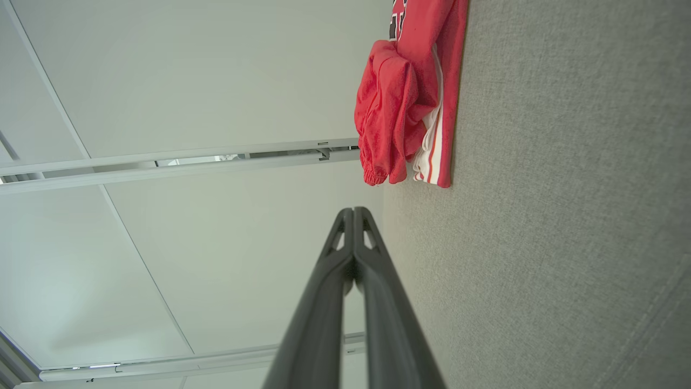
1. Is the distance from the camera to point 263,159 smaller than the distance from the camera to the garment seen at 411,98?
No
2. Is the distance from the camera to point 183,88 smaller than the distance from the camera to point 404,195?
No
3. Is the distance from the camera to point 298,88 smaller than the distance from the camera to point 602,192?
No
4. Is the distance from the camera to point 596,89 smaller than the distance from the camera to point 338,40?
Yes
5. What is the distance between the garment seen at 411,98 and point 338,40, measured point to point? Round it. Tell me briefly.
Around 52 centimetres, point to point.
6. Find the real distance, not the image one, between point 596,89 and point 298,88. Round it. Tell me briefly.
Straight line: 67 centimetres.
